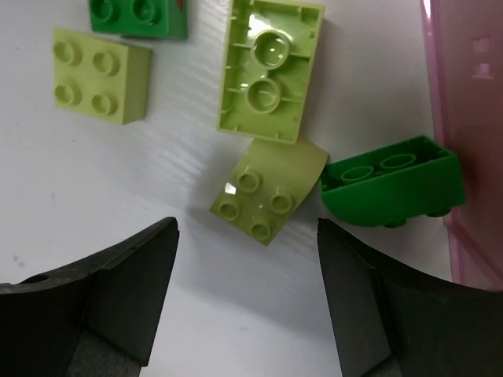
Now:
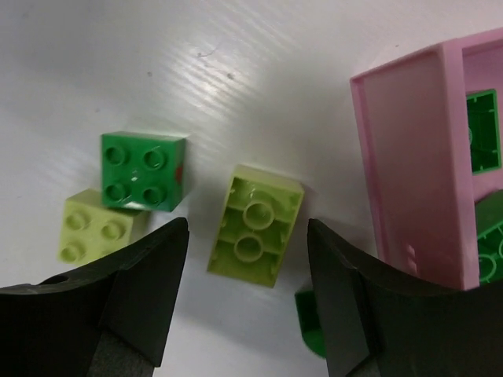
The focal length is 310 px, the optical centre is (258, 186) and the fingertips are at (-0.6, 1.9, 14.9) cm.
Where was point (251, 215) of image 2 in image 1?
[261, 50]
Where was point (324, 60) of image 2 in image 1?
out of view
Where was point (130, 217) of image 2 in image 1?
[124, 45]
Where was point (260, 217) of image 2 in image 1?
[272, 51]
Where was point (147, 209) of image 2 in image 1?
[143, 37]
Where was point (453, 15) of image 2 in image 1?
out of view
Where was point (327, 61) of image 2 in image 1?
out of view
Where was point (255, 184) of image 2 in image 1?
[259, 5]
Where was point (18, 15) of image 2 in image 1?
out of view
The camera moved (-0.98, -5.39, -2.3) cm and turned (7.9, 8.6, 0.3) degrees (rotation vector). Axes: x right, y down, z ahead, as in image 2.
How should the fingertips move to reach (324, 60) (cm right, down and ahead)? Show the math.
In image 1: out of view, so can't triangulate
Estimated depth ≈ 13.7 cm
Right of the camera = (x - centre x) × depth / focal length = (324 - 258) × 13.7 / 310 = 2.9 cm
Down from the camera = (y - centre y) × depth / focal length = (60 - 186) × 13.7 / 310 = -5.6 cm
From the fingertips = (right, down, depth) - fingertips = (2.9, -5.6, 13.7) - (-0.6, 1.9, 14.9) = (3.5, -7.5, -1.2) cm
If I closed now, would that point be between the fingertips? no
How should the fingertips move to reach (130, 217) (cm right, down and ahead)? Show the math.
In image 1: (124, 45)
Lens distortion: small
Corrected for the turn = (124, 45) rotated by (-7.9, -8.6, -0.3) degrees = (73, 86)
Shift in y = 86 - 217 = -131 px
Pixels from centre = 86 - 186 = -100 px
Depth = (focal length × move down - pixels from centre × move ahead) / shift = (310 × (-5.39) - (-100) × (-2.3)) / (-131) = (-1670.9 - 230) / (-131) = -1900.9 / (-131) = 14.5 cm
Right of the camera = (x - centre x) × depth / focal length = (130 - 258) × 14.5 / 310 = -6.0 cm
Down from the camera = (y - centre y) × depth / focal length = (217 - 186) × 14.5 / 310 = 1.4 cm
From the fingertips = (right, down, depth) - fingertips = (-6.0, 1.4, 14.5) - (-0.6, 1.9, 14.9) = (-5.4, -0.5, -0.4) cm
If I closed now, would that point be between the fingertips? no
